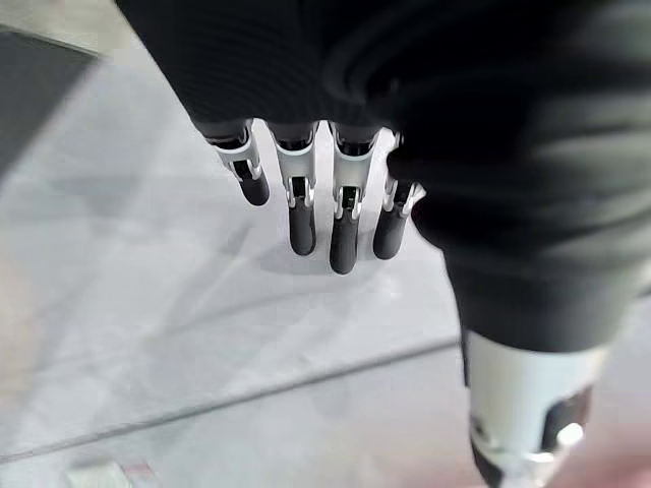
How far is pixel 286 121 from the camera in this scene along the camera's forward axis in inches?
3.36

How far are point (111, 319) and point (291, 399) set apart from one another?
0.18 metres

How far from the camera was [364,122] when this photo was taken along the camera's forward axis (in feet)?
0.26

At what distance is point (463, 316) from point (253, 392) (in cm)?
23.9

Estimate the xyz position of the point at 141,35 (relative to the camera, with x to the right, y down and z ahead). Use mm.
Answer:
(-43, -51, 71)

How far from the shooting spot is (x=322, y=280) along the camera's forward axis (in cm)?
22.2

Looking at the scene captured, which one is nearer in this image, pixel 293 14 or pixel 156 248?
pixel 293 14

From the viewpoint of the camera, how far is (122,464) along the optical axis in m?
0.36

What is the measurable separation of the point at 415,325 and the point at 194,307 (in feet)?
0.58

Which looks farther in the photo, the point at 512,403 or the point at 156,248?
the point at 156,248

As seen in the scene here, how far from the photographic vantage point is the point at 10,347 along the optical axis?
35.6cm

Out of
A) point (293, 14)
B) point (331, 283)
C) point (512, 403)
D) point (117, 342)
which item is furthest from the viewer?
point (117, 342)

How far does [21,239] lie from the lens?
298 millimetres

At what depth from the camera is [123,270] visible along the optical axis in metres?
0.27

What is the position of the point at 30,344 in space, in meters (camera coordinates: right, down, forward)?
(-0.327, 0.089, 0.343)

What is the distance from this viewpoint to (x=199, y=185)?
8.96 inches

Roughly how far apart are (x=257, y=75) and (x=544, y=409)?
10.1cm

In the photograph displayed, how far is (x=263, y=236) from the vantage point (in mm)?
225

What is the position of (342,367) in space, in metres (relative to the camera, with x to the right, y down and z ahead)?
(0.007, 0.079, 0.239)

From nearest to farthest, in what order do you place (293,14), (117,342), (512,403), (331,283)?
(293,14), (512,403), (331,283), (117,342)

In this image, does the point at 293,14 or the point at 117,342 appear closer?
the point at 293,14

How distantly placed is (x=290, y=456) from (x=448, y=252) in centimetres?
27.1

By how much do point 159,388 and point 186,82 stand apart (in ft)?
1.01
